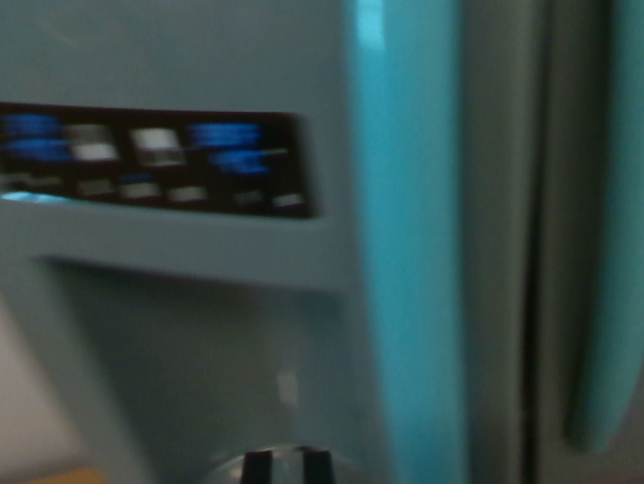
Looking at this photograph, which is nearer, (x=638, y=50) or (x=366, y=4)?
(x=366, y=4)

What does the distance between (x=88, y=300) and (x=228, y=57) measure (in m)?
0.11

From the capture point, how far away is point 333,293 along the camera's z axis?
0.19m

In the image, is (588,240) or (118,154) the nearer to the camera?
(118,154)

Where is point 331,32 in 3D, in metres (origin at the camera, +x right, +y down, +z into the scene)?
(0.002, -0.037, 0.142)

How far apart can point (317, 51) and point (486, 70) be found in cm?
3.0

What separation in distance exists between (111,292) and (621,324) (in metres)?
0.16

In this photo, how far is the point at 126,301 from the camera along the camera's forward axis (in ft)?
0.81

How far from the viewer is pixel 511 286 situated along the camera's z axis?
181mm

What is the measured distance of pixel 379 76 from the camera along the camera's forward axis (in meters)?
0.13

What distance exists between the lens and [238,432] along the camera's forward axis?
312 millimetres

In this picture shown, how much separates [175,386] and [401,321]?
0.14 meters

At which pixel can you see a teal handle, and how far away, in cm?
(405, 224), 14.8 cm

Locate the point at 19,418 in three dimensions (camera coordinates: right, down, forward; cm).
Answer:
(-21.5, 12.6, 56.9)

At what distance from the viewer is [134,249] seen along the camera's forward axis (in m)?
0.20

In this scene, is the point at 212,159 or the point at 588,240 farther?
the point at 588,240

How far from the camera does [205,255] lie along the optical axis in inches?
7.65

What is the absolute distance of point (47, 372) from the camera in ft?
0.84

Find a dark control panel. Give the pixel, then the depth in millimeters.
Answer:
(141,157), 178 millimeters

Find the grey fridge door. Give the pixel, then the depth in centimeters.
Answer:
(154, 28), 15.3 centimeters
